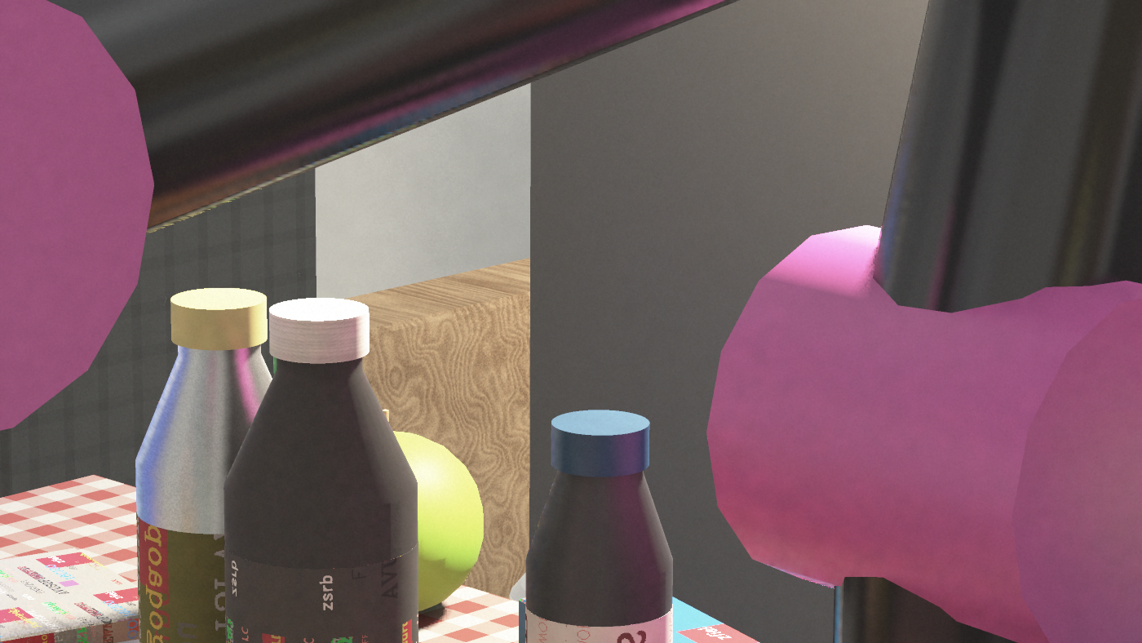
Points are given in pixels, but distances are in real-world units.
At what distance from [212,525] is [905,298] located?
24.8 centimetres

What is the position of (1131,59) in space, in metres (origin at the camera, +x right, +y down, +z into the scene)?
(0.155, -0.072, 1.086)

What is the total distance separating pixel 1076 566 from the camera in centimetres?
107.5

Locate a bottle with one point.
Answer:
[599, 538]

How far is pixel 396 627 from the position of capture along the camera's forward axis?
118.6 centimetres

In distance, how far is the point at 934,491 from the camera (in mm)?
1072

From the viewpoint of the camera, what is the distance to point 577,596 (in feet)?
3.893

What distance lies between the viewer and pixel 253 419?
1225 millimetres

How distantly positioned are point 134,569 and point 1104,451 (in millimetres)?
563

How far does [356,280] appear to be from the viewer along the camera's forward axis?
4.359m

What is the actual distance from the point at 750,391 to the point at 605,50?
13.8 cm

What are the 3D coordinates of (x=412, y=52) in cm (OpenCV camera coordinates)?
(-3.9, -6.6, 97.0)

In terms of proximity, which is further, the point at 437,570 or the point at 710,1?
the point at 437,570

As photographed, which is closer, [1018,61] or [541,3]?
[541,3]

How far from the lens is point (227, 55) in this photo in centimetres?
94.1

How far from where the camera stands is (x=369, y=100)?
97.0cm

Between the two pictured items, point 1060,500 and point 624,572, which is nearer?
point 1060,500

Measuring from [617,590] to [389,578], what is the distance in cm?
6.9
